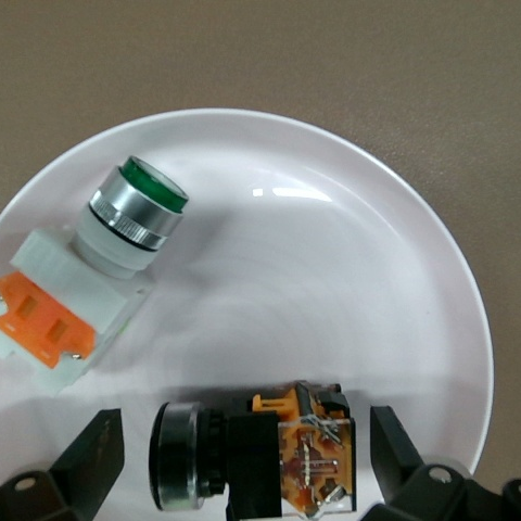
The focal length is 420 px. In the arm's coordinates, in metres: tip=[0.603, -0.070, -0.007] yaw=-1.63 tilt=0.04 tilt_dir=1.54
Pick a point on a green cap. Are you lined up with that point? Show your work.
Green cap: at (154, 185)
Spot straight below the gripper: (246, 415)
Offset right in the image: about -0.024 m
Offset up in the image: about 0.088 m
Image right, in the arm's axes = (cos(yaw), sin(yaw)) = (cos(-1.63), sin(-1.63)) = (-0.059, -0.998)
Image up, in the arm's axes = (-sin(yaw), cos(yaw)) = (0.998, -0.059)
Move = offset right * image right + offset up * image up = -0.024 * (-0.059, -0.998) + 0.088 * (0.998, -0.059) = (0.089, 0.019) m
Goal = tip + move = (0.603, -0.070) + (0.089, 0.019) = (0.692, -0.051) m
Distance to move = sqrt(0.089^2 + 0.019^2) = 0.091 m
Lined up (within 0.02 m)? 0.091 >= 0.02, so no
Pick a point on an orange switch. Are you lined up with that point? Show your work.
Orange switch: at (262, 456)
Spot straight below the gripper: (246, 415)
Offset right in the image: about 0.008 m
Offset up in the image: about 0.000 m
Image right, in the arm's axes = (cos(yaw), sin(yaw)) = (cos(-1.63), sin(-1.63)) = (-0.059, -0.998)
Image up, in the arm's axes = (-sin(yaw), cos(yaw)) = (0.998, -0.059)
Move = offset right * image right + offset up * image up = 0.008 * (-0.059, -0.998) + 0.000 * (0.998, -0.059) = (0.000, -0.008) m
Goal = tip + move = (0.603, -0.070) + (0.000, -0.008) = (0.603, -0.078) m
Distance to move = sqrt(0.000^2 + (-0.008)^2) = 0.008 m
Lined up (within 0.02 m)? 0.008 < 0.02, so yes
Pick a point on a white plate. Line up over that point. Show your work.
White plate: at (358, 272)
Spot straight below the gripper: (246, 415)
Offset right in the image: about 0.043 m
Offset up in the image: about 0.057 m
Image right, in the arm's axes = (cos(yaw), sin(yaw)) = (cos(-1.63), sin(-1.63)) = (-0.059, -0.998)
Image up, in the arm's axes = (-sin(yaw), cos(yaw)) = (0.998, -0.059)
Move = offset right * image right + offset up * image up = 0.043 * (-0.059, -0.998) + 0.057 * (0.998, -0.059) = (0.054, -0.046) m
Goal = tip + move = (0.603, -0.070) + (0.054, -0.046) = (0.657, -0.116) m
Distance to move = sqrt(0.054^2 + (-0.046)^2) = 0.071 m
Lined up to begin with (within 0.02 m)? 0.071 >= 0.02, so no
